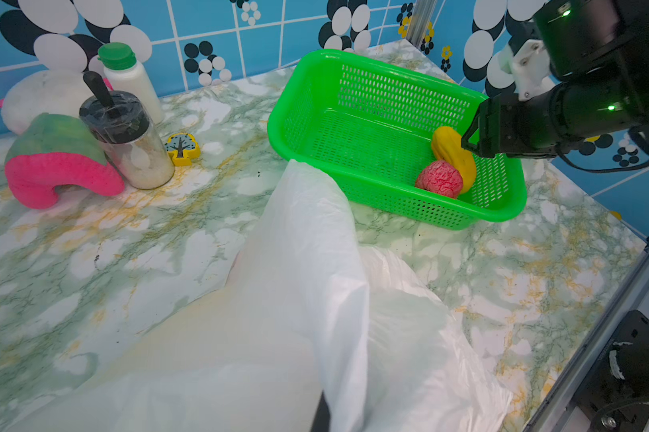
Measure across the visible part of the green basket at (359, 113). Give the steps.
Physical size ≈ 25.1 cm
Opposite edges: (382, 209), (423, 74)
Size in the image = sqrt((423 - 382)^2 + (209 - 74)^2) = 141 px
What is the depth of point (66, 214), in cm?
35.8
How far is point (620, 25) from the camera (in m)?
0.201
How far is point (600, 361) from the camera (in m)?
0.365
